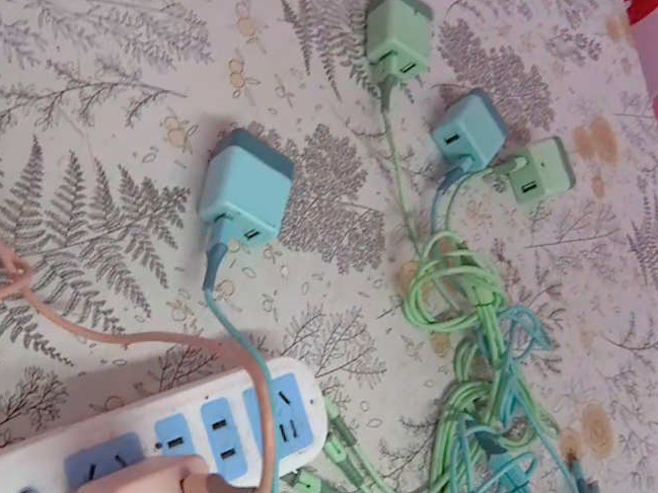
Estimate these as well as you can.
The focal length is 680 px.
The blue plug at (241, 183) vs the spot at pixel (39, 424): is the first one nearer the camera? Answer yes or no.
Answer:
no
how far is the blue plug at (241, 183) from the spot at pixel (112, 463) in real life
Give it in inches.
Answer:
5.9 inches
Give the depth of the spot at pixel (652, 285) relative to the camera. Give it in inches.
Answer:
26.5 inches
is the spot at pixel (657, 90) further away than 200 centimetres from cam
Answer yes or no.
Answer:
no
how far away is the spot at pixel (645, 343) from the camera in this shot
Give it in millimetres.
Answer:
636 millimetres
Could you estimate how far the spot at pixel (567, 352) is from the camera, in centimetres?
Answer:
55.2 centimetres
